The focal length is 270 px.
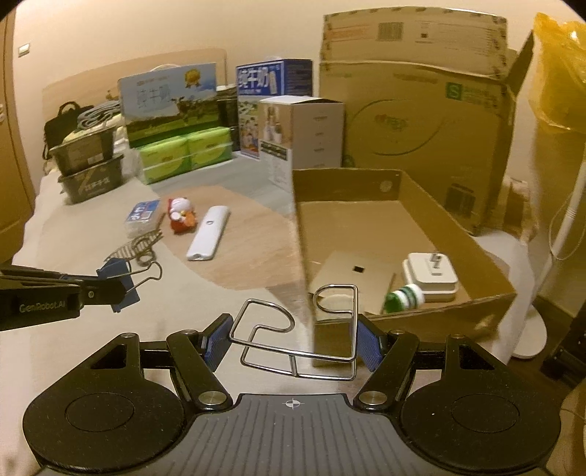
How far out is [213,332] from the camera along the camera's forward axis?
0.342ft

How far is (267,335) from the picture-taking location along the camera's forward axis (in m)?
0.26

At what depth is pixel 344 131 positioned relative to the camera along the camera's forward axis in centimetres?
53.0

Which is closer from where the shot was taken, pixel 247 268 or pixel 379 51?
pixel 247 268

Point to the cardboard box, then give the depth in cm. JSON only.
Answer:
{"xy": [457, 227], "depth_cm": 31.0}

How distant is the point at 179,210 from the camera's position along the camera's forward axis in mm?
417

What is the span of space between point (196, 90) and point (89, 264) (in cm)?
53.6

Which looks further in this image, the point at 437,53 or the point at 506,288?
the point at 437,53

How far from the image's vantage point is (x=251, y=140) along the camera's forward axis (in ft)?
2.35

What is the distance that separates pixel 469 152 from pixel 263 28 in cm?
158.5

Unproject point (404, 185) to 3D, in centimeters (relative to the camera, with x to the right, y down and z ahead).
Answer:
(20.6, -12.6, 46.4)

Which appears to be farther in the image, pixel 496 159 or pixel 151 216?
pixel 151 216

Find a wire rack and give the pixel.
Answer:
(293, 352)

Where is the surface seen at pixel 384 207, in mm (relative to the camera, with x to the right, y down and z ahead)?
(170, -86, 479)

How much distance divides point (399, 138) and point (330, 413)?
0.50 m

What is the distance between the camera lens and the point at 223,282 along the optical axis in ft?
1.06

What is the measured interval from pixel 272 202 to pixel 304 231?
121mm

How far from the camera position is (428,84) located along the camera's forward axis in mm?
348

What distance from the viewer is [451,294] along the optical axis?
0.910 feet
